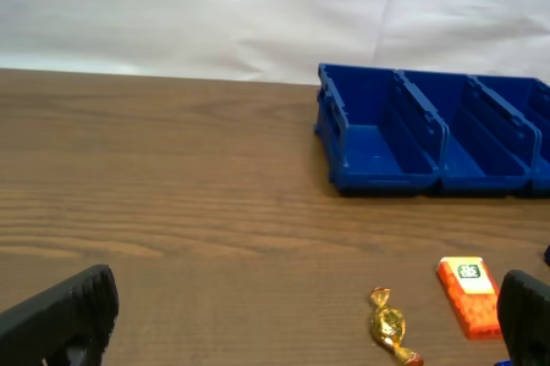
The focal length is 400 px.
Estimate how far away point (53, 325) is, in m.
0.078
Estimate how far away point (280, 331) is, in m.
0.269
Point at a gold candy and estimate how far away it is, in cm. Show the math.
Position in the image: (388, 322)
Edge pixels: (374, 338), (405, 324)
Size in the image = √((405 - 374)² + (338 - 324)²) = 34 px
Real size ≈ 2.4 cm
Distance = focal length · real size / size in the image = 400 · 2.4 / 34 = 28.2 cm
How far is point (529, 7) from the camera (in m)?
0.587
